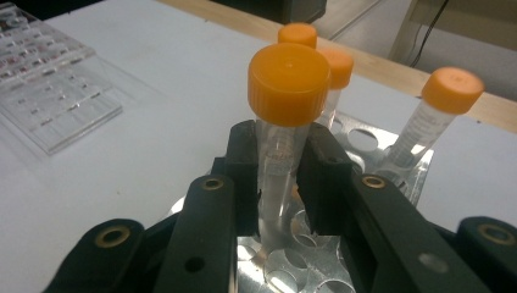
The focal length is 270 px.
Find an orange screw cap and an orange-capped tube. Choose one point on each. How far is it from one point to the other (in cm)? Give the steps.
Orange screw cap: pixel (339, 60), depth ≈ 11.8 cm
Orange-capped tube: pixel (452, 88), depth ≈ 11.3 cm
Gap in the image plane ≈ 4.9 cm
Depth gap = 11.8 - 11.3 = 0.5 cm
Total distance = sqrt(gap in the image plane^2 + depth gap^2) = sqrt(4.9^2 + 0.5^2) = 4.9 cm
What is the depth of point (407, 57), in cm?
144.0
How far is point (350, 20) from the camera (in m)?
2.08
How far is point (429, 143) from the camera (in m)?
0.14
